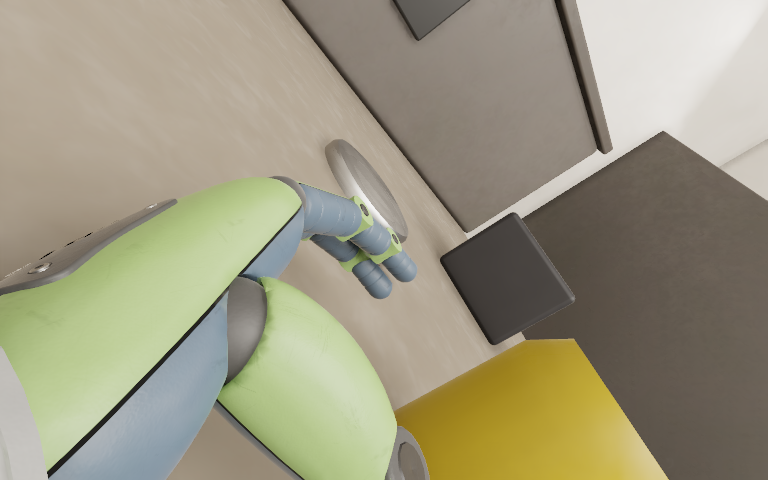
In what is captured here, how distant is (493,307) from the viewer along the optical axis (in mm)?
699

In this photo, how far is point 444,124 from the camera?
4.132 ft

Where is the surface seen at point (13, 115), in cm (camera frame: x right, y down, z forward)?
(-13.4, -4.5, 14.9)

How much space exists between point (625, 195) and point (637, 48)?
0.55 m

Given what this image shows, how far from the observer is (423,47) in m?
1.08

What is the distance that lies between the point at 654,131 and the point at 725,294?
0.76 m

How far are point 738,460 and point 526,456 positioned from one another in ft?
4.64

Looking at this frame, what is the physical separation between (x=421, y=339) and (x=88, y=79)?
12.71 inches

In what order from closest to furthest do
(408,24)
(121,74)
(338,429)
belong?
(338,429)
(121,74)
(408,24)

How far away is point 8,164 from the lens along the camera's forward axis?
5.36 inches

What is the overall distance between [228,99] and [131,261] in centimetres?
30.2

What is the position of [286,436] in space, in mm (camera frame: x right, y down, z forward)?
(-19, 38, 80)

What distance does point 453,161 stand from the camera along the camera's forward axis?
1.36 m

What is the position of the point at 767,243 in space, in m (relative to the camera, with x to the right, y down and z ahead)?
(1.242, 0.011, 1.331)

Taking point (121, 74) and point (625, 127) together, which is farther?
point (625, 127)

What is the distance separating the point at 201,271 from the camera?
2.85 inches

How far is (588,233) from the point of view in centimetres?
168.4

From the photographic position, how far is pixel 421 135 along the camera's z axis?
1.27 meters

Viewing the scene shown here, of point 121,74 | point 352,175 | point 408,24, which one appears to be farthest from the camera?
point 408,24

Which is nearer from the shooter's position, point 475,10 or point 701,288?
point 475,10

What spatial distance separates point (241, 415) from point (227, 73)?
0.36 metres

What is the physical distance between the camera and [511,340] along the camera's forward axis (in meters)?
0.98

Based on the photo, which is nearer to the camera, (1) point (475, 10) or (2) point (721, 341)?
(1) point (475, 10)
